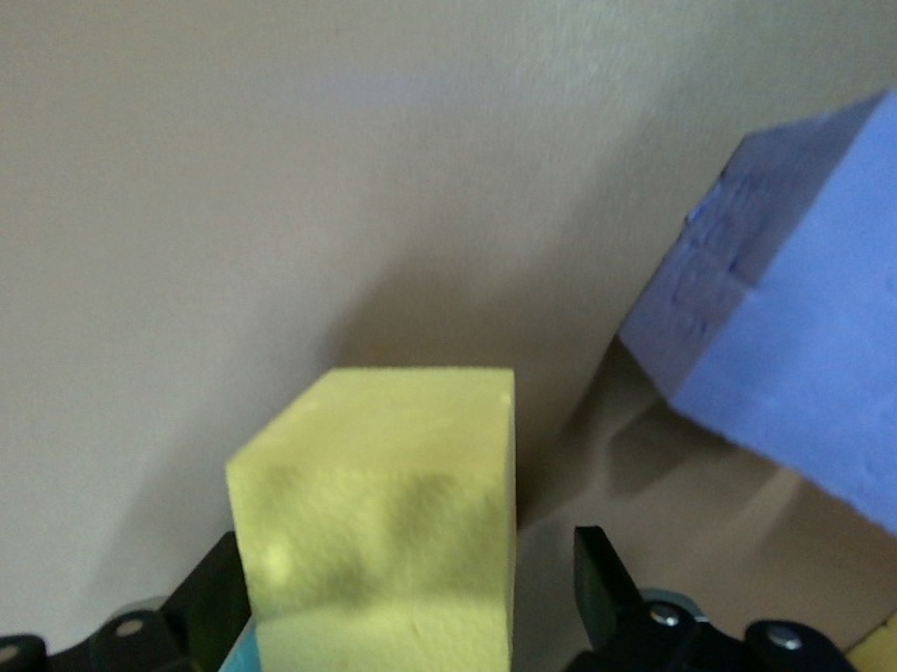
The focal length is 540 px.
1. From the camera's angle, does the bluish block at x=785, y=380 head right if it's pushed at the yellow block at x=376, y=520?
no
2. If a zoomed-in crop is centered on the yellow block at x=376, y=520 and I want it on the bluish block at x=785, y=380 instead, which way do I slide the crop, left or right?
right
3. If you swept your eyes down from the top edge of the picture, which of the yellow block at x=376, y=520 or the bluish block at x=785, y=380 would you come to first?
the bluish block
